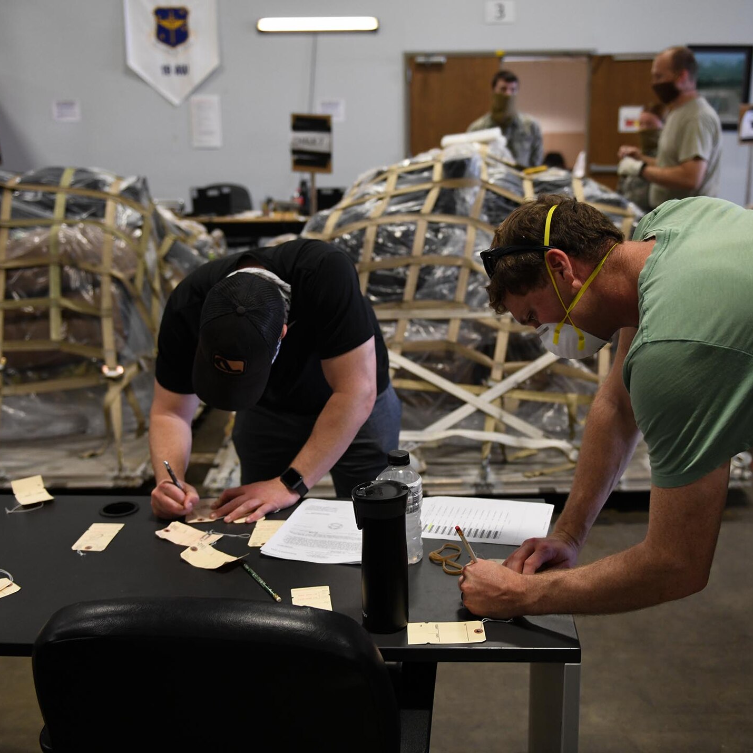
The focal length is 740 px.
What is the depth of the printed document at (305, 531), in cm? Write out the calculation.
Edge pixels: (260, 549), (361, 556)
Actual size ≈ 21.4 cm
Apparent size = √((361 − 260)² + (556 − 549)²) = 101 px
Depth = focal length × actual size / apparent size = 740 × 21.4 / 101 = 156.8 cm
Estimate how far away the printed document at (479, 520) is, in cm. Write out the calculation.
Edge pixels: (421, 517), (550, 525)
Actual size ≈ 28.6 cm
Apparent size = √((550 − 421)² + (525 − 517)²) = 129 px
Depth = focal length × actual size / apparent size = 740 × 28.6 / 129 = 164.1 cm
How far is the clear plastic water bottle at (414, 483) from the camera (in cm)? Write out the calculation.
Edge pixels: (388, 454), (422, 546)
Actual size ≈ 19.5 cm
Apparent size = √((422 − 388)² + (546 − 454)²) = 98 px
Depth = focal length × actual size / apparent size = 740 × 19.5 / 98 = 147.2 cm
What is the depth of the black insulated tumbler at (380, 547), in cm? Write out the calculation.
Edge pixels: (380, 480), (379, 633)
Actual size ≈ 25.0 cm
Apparent size = √((380 − 379)² + (633 − 480)²) = 153 px
Depth = focal length × actual size / apparent size = 740 × 25.0 / 153 = 120.9 cm
